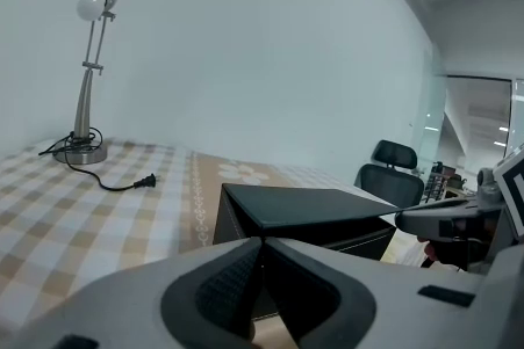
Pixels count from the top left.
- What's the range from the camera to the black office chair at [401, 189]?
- About 42 inches.
